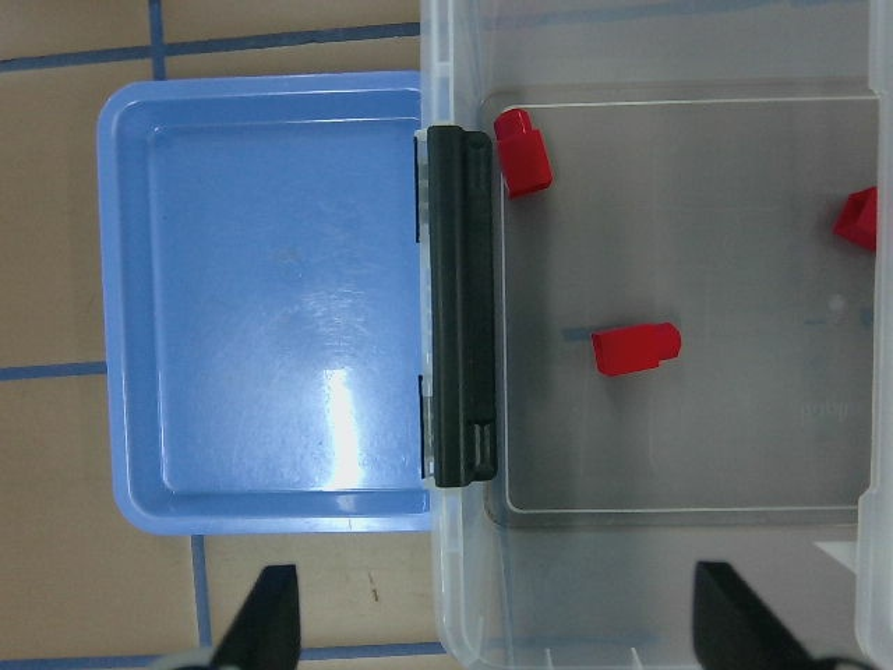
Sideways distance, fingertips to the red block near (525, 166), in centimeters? 4.0cm right, approximately.
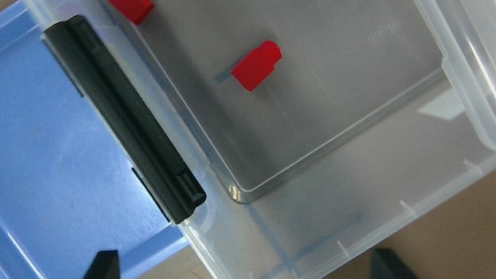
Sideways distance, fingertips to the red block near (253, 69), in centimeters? 2.9cm right, approximately.
